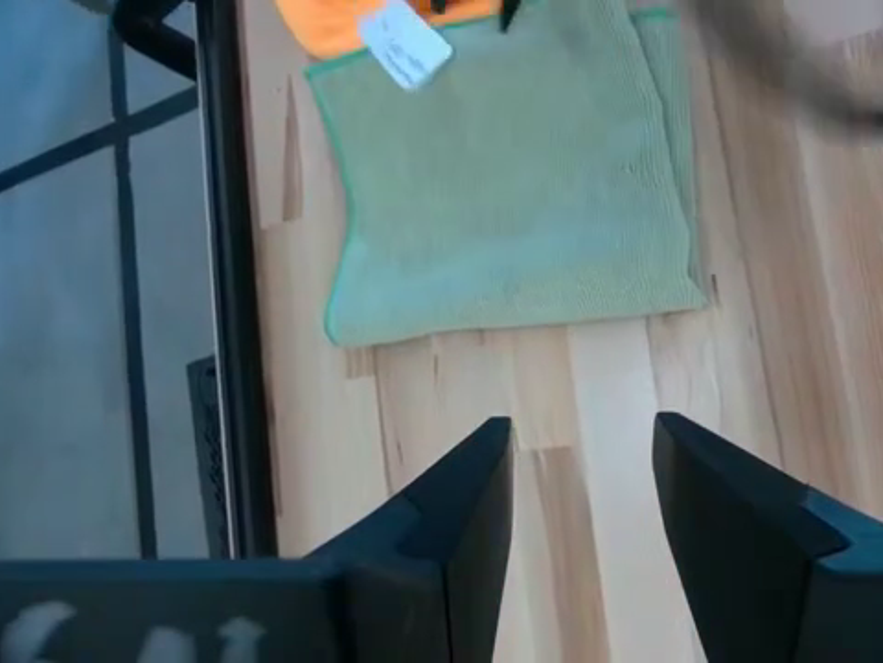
What horizontal-and-vertical displacement aligns the gripper with the green towel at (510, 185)?
1: left by 0.8 in, up by 0.8 in
2: left by 0.8 in, down by 0.8 in
1

Tell me the along-axis distance from the gripper's tips to the green towel.
1: 10.3 in
2: 22.4 in
3: 4.8 in
1

